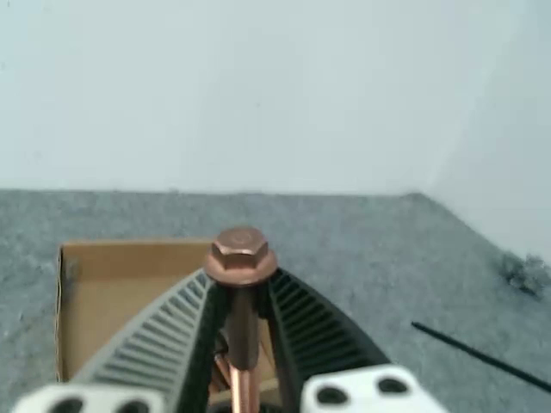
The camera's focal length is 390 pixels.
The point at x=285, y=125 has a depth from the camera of 539 mm.
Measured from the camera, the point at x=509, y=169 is 643 mm away.
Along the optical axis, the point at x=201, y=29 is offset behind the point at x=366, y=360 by 338 mm.
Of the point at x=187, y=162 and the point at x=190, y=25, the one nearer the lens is the point at x=190, y=25.
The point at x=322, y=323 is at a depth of 94 mm.
